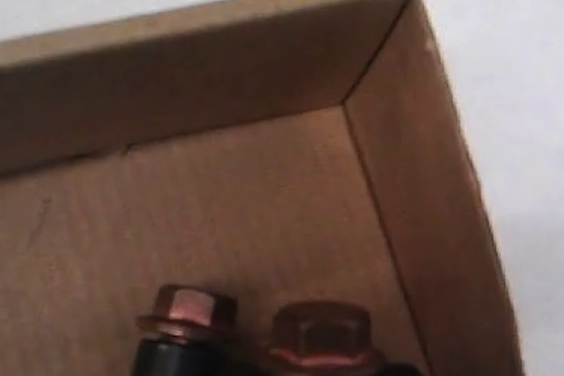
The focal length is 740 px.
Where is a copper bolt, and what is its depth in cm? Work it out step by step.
Location: (188, 313)
Endpoints: (153, 306), (233, 327)
Size in pixels = sqrt((233 - 153)^2 + (327 - 306)^2) = 83 px
Real size: about 1.6 cm
Distance from the camera = focal length * real size / size in pixels = 740 * 1.6 / 83 = 14.3 cm
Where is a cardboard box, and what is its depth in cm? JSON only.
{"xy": [259, 148], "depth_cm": 16.9}
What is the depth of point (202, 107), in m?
0.150
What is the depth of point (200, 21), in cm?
11.5
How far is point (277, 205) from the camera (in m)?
0.167
